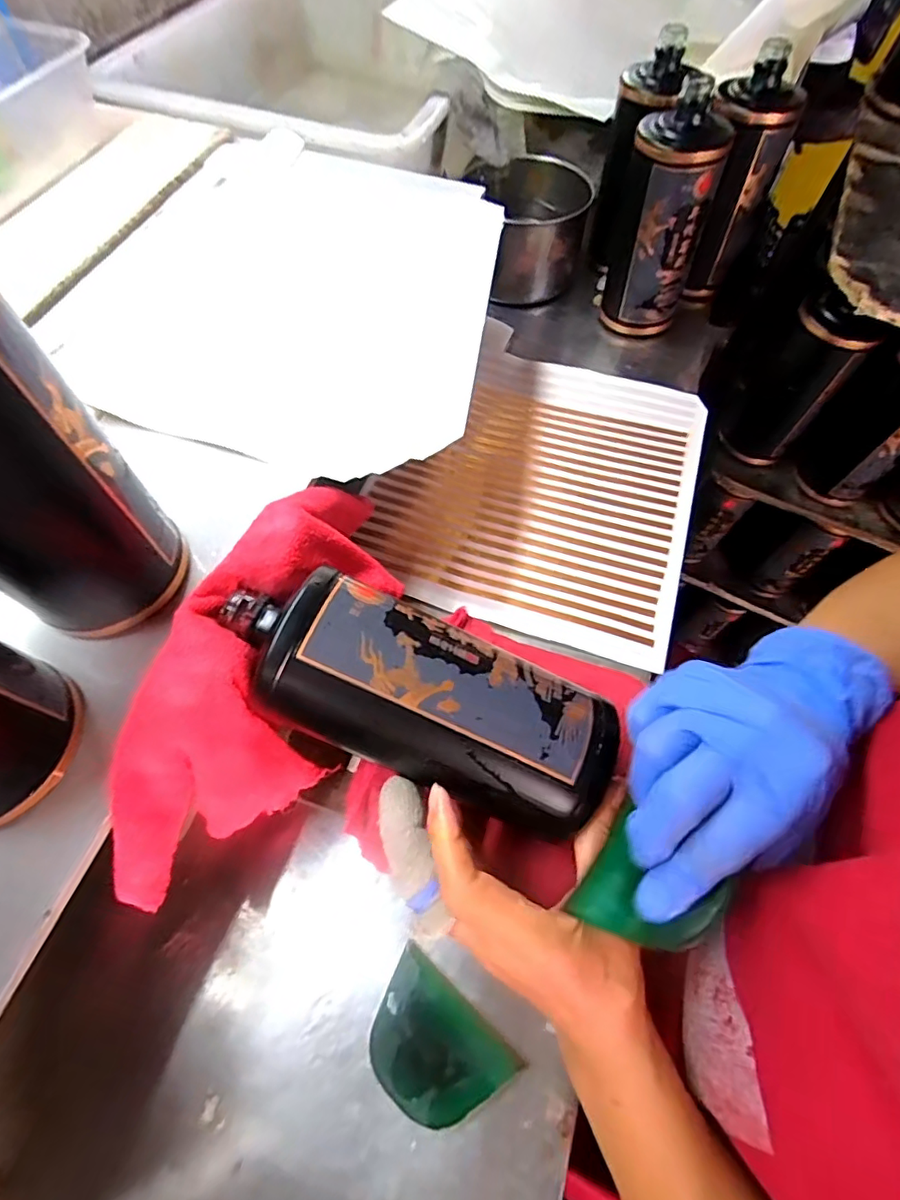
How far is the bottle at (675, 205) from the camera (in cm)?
52.8
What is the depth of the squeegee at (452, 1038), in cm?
29.3
